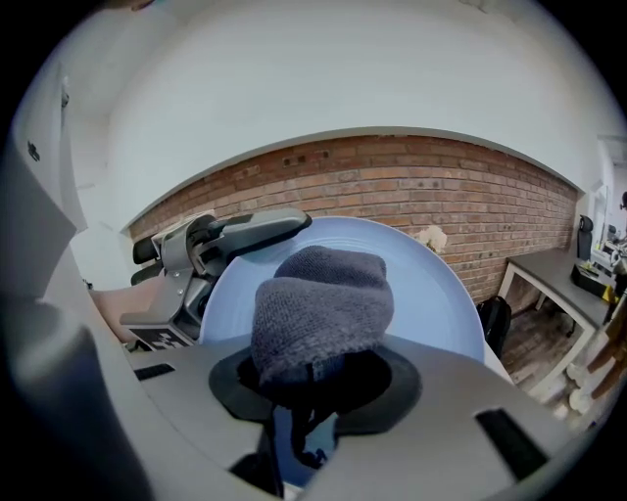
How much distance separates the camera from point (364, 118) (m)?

0.454 meters

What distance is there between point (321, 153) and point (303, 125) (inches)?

7.1 inches

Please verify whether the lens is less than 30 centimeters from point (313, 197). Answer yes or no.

No

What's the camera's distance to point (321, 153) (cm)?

65.2 centimeters

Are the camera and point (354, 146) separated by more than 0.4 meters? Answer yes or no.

Yes

